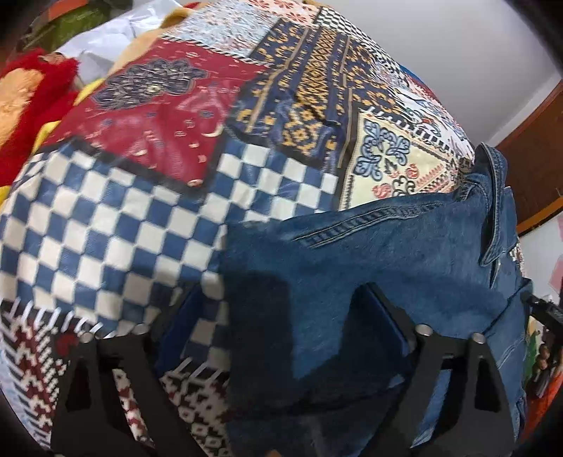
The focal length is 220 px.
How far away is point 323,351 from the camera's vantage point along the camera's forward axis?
0.291 ft

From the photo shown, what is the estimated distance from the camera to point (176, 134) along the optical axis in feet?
0.369

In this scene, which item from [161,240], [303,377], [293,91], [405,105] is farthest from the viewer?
[405,105]

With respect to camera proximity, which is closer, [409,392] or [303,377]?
[409,392]

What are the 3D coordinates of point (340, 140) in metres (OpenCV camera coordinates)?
(0.044, -0.066, 0.154)

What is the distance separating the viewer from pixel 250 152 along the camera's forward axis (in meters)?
0.132

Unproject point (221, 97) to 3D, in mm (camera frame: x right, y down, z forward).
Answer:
(-46, -96, 137)

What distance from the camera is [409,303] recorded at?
0.334 ft

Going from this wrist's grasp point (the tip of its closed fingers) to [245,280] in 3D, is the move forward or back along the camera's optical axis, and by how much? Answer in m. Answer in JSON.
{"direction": "back", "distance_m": 0.027}

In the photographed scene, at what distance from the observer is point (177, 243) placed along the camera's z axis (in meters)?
0.105

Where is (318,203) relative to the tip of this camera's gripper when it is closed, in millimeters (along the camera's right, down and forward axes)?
(22, -49, 5)

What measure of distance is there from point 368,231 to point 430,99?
1.634 feet

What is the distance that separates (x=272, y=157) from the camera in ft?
0.451

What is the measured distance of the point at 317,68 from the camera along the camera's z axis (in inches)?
7.98

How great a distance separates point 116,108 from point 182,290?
133 millimetres

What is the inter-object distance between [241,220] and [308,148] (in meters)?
0.072

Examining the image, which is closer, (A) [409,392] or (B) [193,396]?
(A) [409,392]

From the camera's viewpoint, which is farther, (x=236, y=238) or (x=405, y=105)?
(x=405, y=105)

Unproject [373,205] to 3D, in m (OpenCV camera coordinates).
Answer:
(0.060, -0.014, 0.136)

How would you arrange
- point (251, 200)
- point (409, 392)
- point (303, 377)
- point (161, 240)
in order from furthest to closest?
point (251, 200) > point (161, 240) > point (303, 377) > point (409, 392)

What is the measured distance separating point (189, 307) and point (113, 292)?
0.154ft

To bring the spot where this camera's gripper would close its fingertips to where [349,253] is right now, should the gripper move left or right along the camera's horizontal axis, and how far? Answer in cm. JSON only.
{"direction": "right", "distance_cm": 3.7}

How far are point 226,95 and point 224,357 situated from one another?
17.6 cm

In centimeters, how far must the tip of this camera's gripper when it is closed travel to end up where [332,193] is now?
6.7

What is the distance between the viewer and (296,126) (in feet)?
0.484

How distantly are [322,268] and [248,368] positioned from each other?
0.208 ft

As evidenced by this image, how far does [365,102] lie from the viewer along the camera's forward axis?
0.551ft
